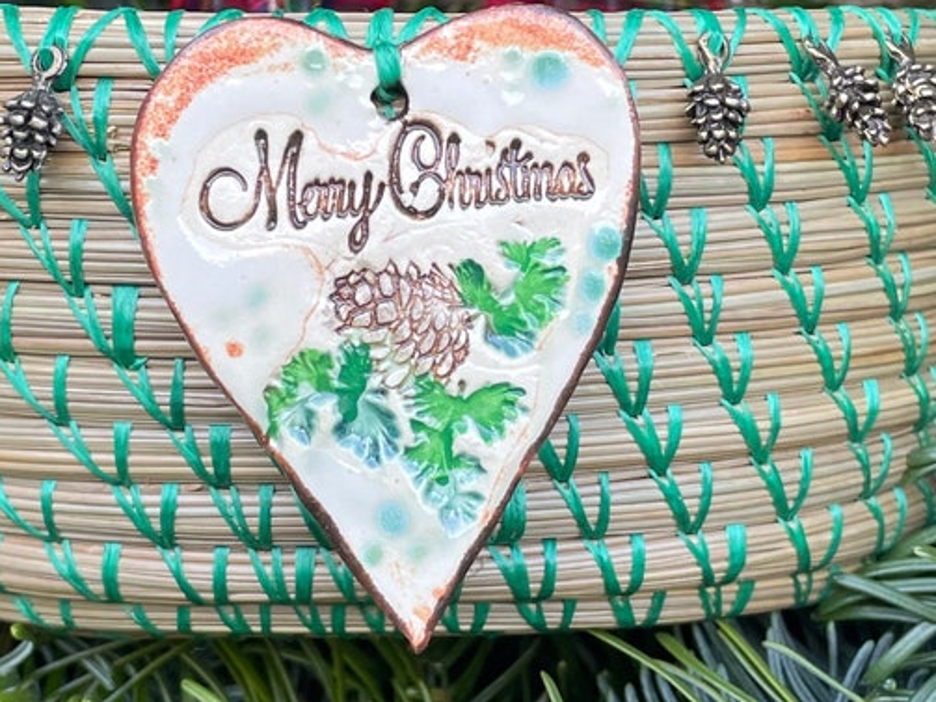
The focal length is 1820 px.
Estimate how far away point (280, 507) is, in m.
0.223
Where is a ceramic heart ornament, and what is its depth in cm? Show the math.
Pixel: (395, 263)
Opposite edges: (367, 51), (423, 643)
Size in the image = sqrt((423 - 367)^2 + (643 - 51)^2) = 595 px
Real size: about 6.8 cm
Distance from the camera = focal length * real size / size in the image = 1820 * 6.8 / 595 = 20.8 cm
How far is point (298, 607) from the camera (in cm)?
23.0
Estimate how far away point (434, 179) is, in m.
0.209
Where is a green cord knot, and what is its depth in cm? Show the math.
Pixel: (386, 67)
Opposite edges: (382, 8), (393, 120)
Size in the image = sqrt((393 - 382)^2 + (120 - 8)^2) = 113 px
Real size: about 1.3 cm
Distance from the camera = focal length * real size / size in the image = 1820 * 1.3 / 113 = 20.9 cm
